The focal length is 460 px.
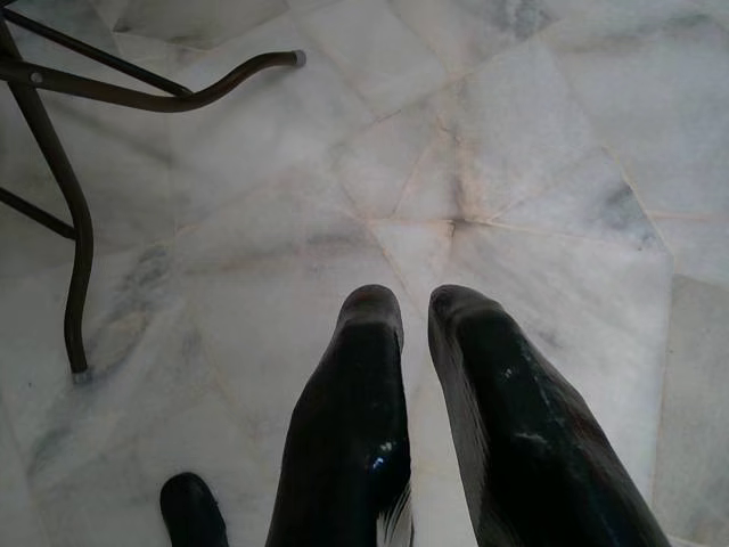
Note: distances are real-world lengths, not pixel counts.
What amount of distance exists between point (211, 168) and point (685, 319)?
0.776 m

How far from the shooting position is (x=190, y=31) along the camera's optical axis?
34.31 inches

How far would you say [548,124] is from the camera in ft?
2.451

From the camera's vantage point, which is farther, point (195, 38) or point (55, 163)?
point (195, 38)

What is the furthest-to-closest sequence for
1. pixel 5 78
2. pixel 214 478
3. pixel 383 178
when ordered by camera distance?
1. pixel 383 178
2. pixel 214 478
3. pixel 5 78

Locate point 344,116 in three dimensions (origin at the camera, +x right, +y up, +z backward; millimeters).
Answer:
(-37, 261, -790)

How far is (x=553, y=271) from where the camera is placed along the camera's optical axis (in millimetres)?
682

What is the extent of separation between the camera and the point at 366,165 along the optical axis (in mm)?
757

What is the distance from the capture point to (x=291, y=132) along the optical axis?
0.793m

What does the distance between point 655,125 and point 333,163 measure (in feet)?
1.712

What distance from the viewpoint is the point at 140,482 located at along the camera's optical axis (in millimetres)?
661

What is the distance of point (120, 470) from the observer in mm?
668

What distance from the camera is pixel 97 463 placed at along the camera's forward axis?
0.674 m

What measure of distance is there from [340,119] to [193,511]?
64.2 cm

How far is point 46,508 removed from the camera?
666mm

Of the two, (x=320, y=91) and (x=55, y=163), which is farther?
(x=320, y=91)

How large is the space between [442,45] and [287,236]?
0.438 m

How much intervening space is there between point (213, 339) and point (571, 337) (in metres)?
0.531

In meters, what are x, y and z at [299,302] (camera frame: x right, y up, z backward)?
(-0.102, -0.053, -0.705)

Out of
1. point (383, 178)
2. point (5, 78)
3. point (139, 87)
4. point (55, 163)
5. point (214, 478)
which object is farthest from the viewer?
point (139, 87)

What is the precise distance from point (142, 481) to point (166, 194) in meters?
0.455

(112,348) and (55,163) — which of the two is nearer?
(55,163)

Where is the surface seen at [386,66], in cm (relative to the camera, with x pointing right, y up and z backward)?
(3.7, 35.6, -81.0)
